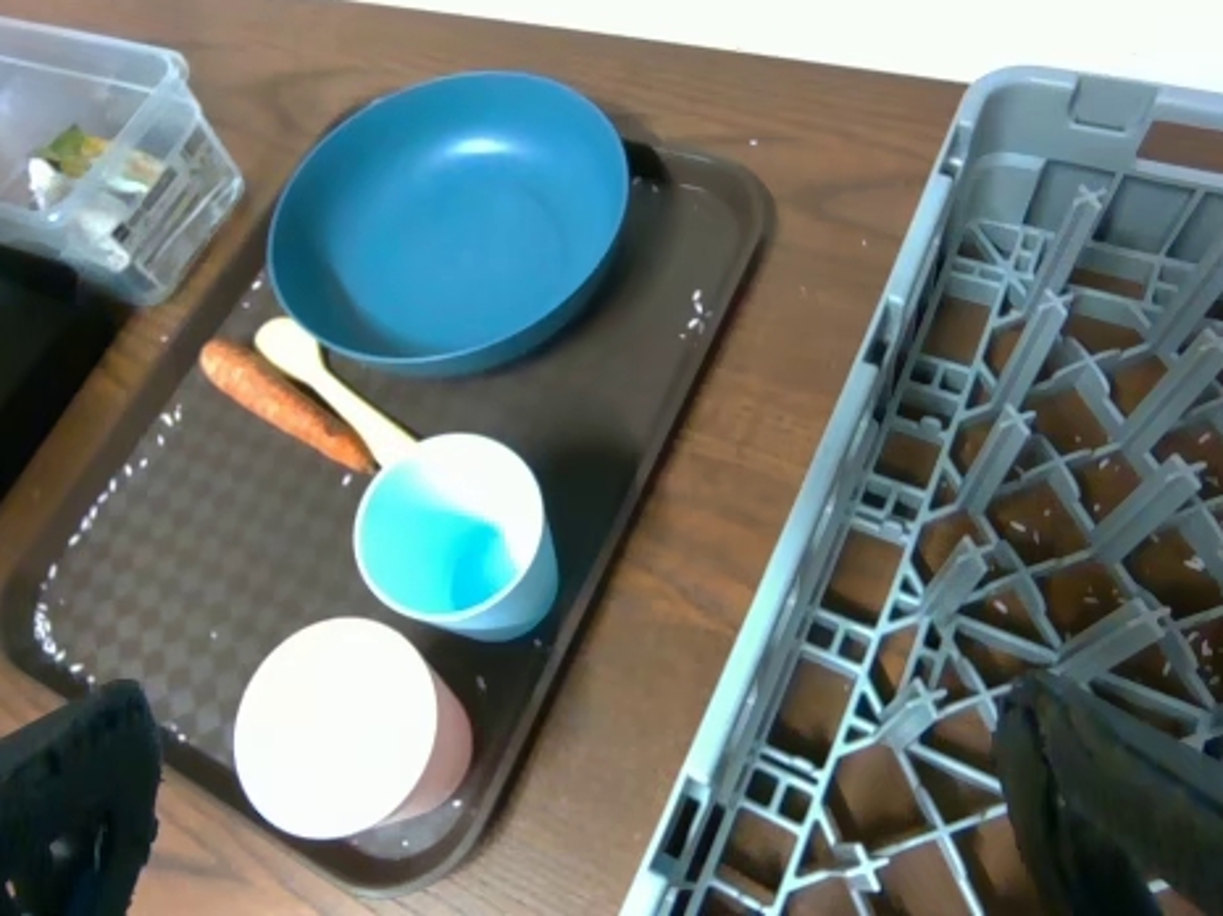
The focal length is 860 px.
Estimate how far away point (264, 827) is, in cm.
37.8
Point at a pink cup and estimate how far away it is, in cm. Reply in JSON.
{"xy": [353, 735], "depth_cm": 30.7}
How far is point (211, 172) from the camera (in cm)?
53.2
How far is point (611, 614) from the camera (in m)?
0.394
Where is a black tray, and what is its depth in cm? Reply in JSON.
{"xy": [190, 561], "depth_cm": 44.9}
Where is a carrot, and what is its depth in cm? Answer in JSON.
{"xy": [243, 375], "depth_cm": 46.4}
